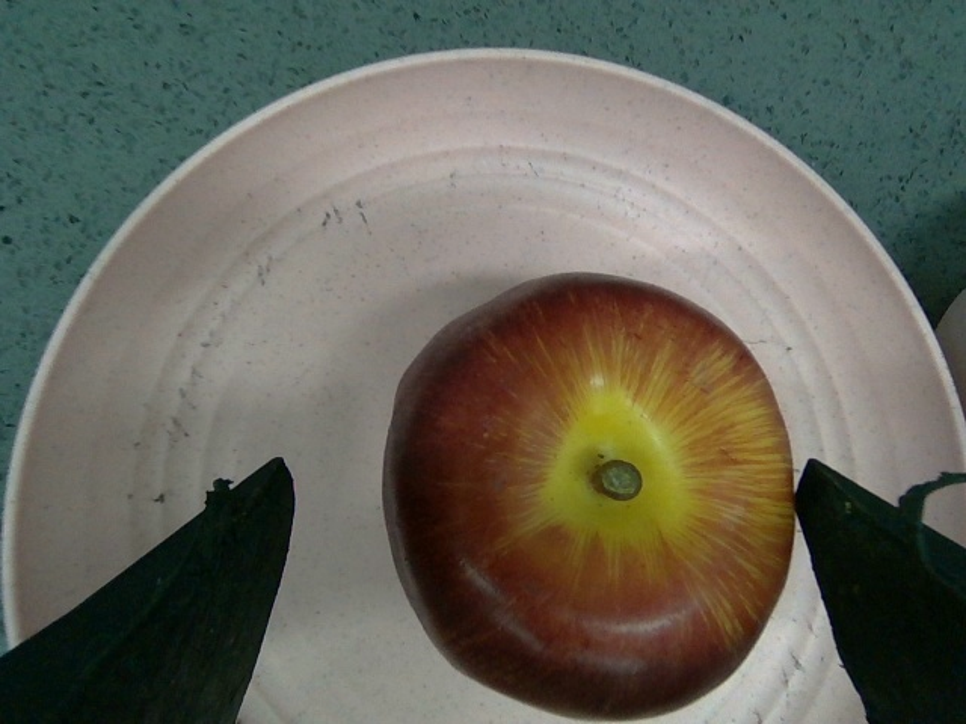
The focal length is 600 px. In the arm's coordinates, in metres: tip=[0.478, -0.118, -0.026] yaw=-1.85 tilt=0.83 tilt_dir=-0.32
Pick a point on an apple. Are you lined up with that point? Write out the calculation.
Apple: at (589, 496)
Spot straight below the gripper: (543, 480)
Error right in the picture ≈ 0.006 m
Error up in the picture ≈ -0.003 m
Picture right, in the arm's axes = (cos(yaw), sin(yaw)) = (cos(-1.85), sin(-1.85)) = (-0.276, -0.961)
Picture up, in the arm's axes = (-sin(yaw), cos(yaw)) = (0.961, -0.276)
Move = error right × picture right + error up × picture up = 0.006 × (-0.276, -0.961) + (-0.003) × (0.961, -0.276) = (-0.005, -0.005) m
Target = tip + move = (0.478, -0.118) + (-0.005, -0.005) = (0.473, -0.123) m
Length of the move = √((-0.005)² + (-0.005)²) = 0.007 m
Lined up (within 0.02 m)? 0.007 < 0.02, so yes
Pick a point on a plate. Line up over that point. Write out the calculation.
Plate: at (246, 325)
Spot straight below the gripper: (543, 480)
Error right in the picture ≈ -0.070 m
Error up in the picture ≈ 0.045 m
Picture right, in the arm's axes = (cos(yaw), sin(yaw)) = (cos(-1.85), sin(-1.85)) = (-0.276, -0.961)
Picture up, in the arm's axes = (-sin(yaw), cos(yaw)) = (0.961, -0.276)
Move = error right × picture right + error up × picture up = -0.070 × (-0.276, -0.961) + 0.045 × (0.961, -0.276) = (0.063, 0.055) m
Target = tip + move = (0.478, -0.118) + (0.063, 0.055) = (0.541, -0.063) m
Length of the move = √(0.063² + 0.055²) = 0.084 m
Lined up before moving (within 0.02 m)? 0.084 ≥ 0.02, so no
